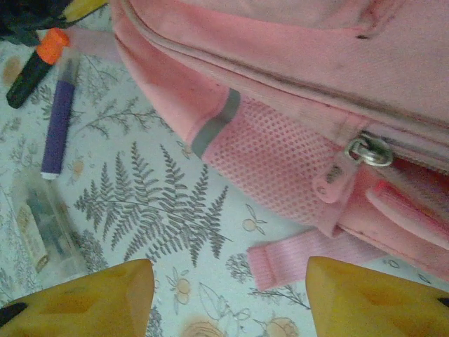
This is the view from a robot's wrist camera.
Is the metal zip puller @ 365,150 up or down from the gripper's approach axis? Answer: up
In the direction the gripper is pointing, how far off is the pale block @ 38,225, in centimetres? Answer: 13.3
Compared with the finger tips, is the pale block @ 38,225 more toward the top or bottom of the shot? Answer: top
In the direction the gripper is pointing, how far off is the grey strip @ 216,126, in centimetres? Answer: 7.7
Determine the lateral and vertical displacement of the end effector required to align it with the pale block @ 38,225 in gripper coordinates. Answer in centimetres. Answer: left by 17.0, then down by 7.9
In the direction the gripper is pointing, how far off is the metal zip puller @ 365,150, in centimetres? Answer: 2.7
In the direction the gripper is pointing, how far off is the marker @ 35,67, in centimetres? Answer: 24.8
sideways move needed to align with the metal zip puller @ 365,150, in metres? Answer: right by 0.052
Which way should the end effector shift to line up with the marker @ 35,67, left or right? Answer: left
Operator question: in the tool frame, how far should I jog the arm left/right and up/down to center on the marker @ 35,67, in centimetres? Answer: left by 20.9, then up by 4.7
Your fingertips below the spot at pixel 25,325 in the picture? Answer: no
